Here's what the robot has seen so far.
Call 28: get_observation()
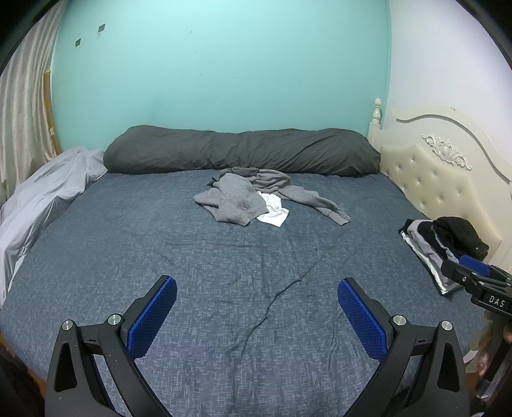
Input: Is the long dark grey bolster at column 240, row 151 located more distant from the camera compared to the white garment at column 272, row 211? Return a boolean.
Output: True
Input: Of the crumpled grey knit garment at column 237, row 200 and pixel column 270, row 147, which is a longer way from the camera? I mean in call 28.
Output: Pixel column 270, row 147
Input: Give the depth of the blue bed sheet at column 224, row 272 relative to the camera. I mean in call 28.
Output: 54.3 cm
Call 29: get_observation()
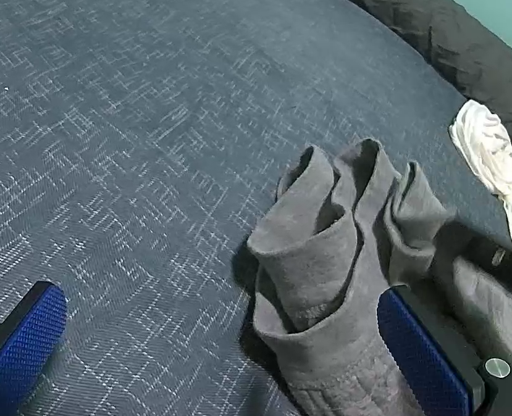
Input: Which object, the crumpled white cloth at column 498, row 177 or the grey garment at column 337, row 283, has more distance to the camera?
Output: The crumpled white cloth
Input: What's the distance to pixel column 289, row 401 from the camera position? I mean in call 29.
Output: 18.1 cm
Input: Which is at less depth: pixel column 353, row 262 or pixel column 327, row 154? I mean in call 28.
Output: Pixel column 353, row 262
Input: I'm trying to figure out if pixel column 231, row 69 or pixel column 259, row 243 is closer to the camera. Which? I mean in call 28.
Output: Pixel column 259, row 243
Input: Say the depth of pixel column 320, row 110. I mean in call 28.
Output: 120.2 cm
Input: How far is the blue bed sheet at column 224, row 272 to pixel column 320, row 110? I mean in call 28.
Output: 125.2 cm
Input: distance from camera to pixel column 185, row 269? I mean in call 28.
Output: 53.2 cm
